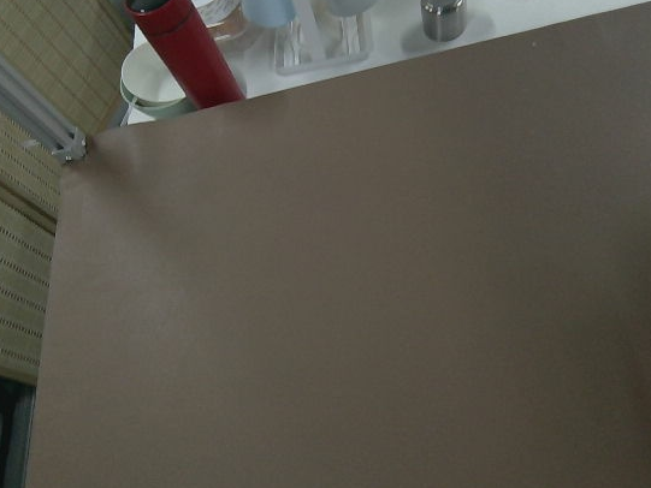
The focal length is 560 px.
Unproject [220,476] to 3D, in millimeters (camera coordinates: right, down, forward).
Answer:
(-85, 189, 454)

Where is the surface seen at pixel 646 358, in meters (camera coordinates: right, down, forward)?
(0.240, 0.086, 0.424)

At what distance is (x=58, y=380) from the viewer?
1.749 feet

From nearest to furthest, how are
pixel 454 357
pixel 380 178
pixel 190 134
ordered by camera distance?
pixel 454 357 → pixel 380 178 → pixel 190 134

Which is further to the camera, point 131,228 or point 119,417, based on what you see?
point 131,228

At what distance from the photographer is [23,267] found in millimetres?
1208

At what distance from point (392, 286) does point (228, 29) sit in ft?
1.477

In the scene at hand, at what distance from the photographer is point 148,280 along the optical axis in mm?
560

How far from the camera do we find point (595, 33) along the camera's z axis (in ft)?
1.884

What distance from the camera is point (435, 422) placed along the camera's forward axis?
437 millimetres

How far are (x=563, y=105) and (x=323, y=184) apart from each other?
244 millimetres

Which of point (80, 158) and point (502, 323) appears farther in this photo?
point (80, 158)

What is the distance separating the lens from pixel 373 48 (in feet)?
2.326

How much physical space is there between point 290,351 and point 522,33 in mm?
413

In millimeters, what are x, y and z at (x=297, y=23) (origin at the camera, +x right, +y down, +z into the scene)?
(-37, -295, 743)

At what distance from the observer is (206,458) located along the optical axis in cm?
46.4

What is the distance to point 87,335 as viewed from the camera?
0.547 m

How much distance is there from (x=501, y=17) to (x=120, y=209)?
1.678 feet

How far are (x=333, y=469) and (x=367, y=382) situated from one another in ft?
0.235

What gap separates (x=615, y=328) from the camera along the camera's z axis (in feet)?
1.440

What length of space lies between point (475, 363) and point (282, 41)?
494 mm

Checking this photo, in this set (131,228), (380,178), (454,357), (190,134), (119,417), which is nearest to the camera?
(454,357)

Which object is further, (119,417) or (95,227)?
(95,227)
